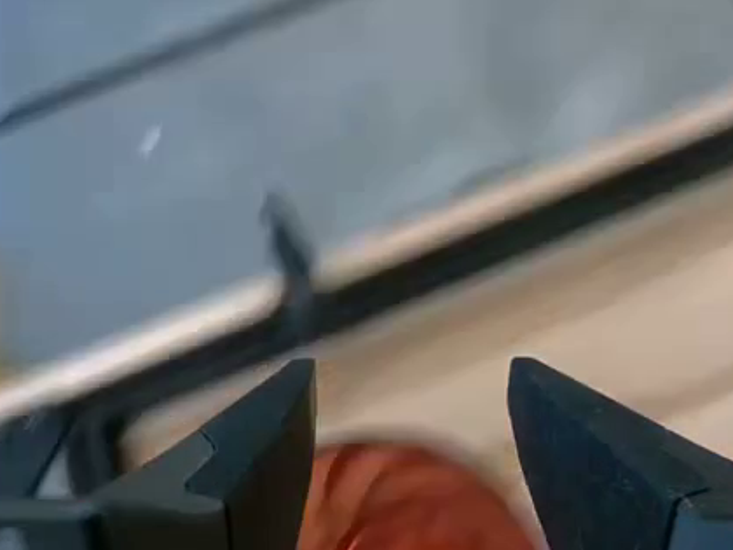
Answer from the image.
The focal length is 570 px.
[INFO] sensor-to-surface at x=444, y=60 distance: 1.380 meters
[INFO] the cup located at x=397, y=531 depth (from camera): 0.234 meters
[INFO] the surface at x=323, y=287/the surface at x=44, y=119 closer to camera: the surface at x=323, y=287
